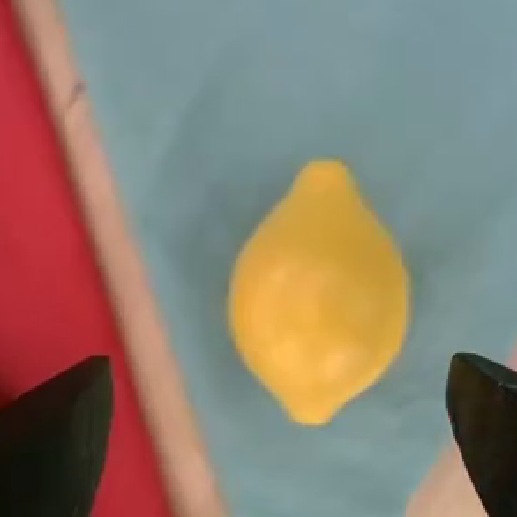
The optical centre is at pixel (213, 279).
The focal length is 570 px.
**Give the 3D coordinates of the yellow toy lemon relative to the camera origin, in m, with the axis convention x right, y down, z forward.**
[0.024, 0.003, 0.128]

